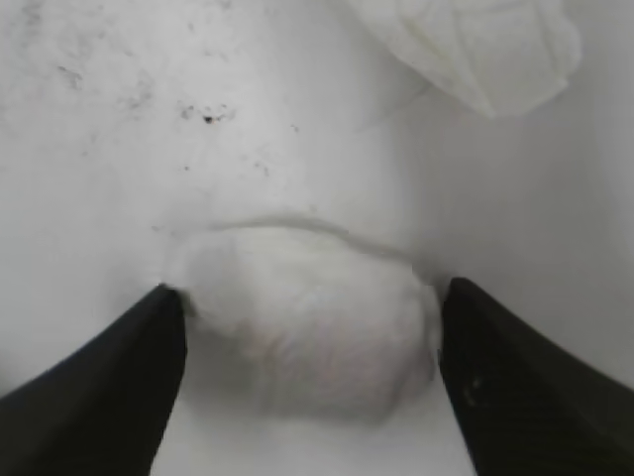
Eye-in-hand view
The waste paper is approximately 6 cm in width.
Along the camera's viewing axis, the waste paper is 11 cm out.
